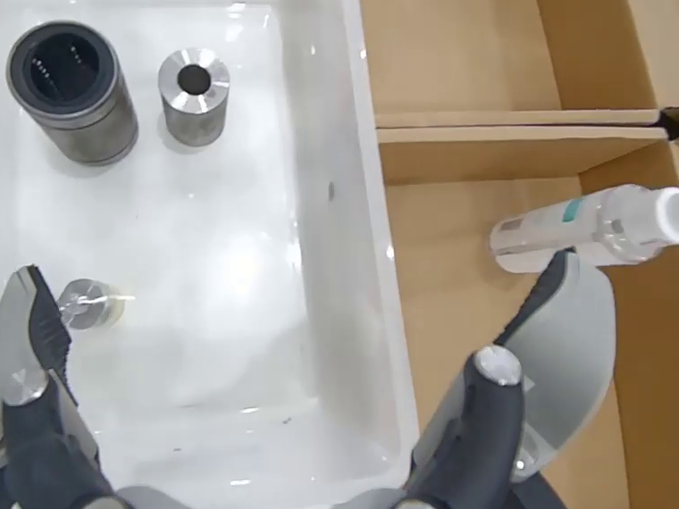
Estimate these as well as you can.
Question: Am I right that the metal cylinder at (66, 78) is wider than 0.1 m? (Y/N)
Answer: N.

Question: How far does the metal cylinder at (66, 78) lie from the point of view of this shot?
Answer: 0.230 m.

